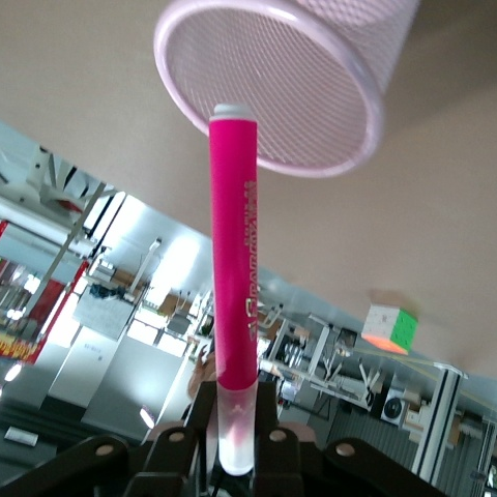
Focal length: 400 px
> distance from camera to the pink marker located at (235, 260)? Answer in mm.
124 mm
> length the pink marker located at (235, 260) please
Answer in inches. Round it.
5 in
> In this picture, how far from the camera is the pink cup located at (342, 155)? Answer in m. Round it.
0.17 m
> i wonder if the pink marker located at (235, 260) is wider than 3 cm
nope
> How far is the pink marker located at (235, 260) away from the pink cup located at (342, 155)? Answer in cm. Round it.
8 cm
